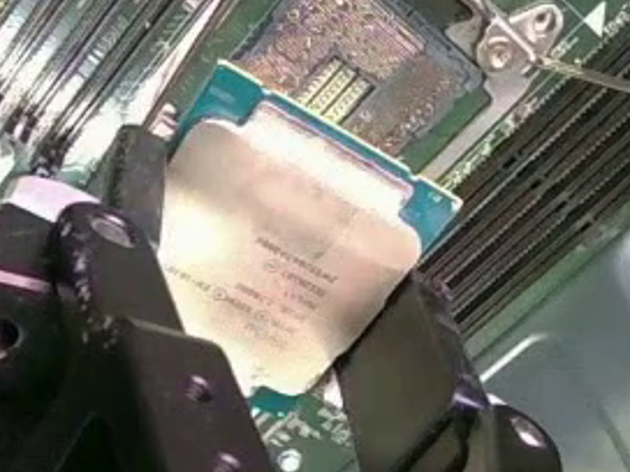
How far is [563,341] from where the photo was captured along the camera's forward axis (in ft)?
0.863

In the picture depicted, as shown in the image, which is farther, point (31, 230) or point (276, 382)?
point (276, 382)

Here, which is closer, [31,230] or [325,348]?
[31,230]

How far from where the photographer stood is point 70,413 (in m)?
0.091

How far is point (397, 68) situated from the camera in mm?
234

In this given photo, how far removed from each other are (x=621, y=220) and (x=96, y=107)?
0.146 meters

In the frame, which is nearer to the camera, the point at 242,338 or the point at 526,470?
the point at 526,470

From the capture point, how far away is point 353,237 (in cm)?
14.5

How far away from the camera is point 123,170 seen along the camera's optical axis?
0.427 feet

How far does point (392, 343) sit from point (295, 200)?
2.7 centimetres

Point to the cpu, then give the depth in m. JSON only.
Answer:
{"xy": [295, 257], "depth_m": 0.145}

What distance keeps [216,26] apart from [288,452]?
0.141 m

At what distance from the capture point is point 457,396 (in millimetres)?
126

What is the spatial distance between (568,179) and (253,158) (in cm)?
14.1

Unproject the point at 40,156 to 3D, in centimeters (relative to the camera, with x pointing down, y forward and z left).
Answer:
(-2.1, 23.3, 7.1)

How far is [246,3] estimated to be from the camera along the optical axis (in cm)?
22.4

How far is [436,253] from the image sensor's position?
0.263m

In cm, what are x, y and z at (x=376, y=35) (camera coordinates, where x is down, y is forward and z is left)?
(-4.8, 22.9, -1.4)
